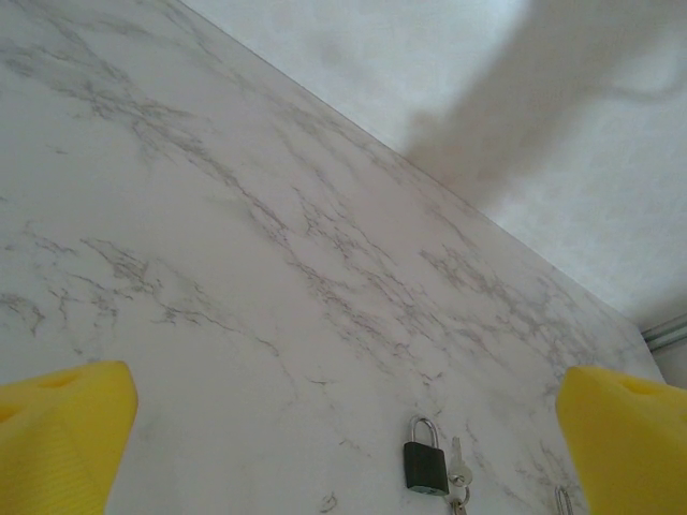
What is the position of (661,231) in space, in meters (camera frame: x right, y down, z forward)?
(0.473, -0.036, 0.615)

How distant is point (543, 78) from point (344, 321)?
371 millimetres

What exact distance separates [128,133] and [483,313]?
37.8 cm

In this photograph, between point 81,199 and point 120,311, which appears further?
point 81,199

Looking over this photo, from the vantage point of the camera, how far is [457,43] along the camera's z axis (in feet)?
1.496

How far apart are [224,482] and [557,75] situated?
1.672ft

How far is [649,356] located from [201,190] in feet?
2.584

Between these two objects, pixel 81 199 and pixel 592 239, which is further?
pixel 592 239

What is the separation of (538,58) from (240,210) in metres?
0.371

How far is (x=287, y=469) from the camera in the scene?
0.233 m

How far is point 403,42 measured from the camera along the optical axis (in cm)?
46.0

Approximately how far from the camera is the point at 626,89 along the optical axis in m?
0.474

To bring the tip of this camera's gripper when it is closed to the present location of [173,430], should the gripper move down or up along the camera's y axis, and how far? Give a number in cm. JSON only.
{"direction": "down", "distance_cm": 5.8}

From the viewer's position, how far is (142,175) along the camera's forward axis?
11.32 inches

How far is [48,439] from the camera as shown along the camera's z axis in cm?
6.9

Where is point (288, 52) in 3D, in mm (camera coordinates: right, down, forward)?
(-62, -233, 478)

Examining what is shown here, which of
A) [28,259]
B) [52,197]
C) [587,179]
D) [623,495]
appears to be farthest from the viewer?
[587,179]

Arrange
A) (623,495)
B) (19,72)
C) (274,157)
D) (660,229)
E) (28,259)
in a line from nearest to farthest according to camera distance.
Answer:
(623,495), (28,259), (19,72), (274,157), (660,229)

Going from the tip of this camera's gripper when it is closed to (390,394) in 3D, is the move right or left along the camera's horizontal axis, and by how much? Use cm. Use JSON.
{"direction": "right", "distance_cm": 3.5}

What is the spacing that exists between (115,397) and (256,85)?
416mm

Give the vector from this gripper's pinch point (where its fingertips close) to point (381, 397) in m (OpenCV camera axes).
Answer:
(0.028, 0.073, 0.208)

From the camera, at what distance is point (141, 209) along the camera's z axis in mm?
272

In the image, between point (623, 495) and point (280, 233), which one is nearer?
point (623, 495)

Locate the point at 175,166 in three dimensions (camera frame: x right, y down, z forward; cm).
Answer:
(-12.3, -6.6, 31.0)

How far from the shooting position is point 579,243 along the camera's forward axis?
2.113ft

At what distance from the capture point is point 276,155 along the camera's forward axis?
1.295 ft

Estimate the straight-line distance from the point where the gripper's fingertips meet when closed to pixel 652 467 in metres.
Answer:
0.057
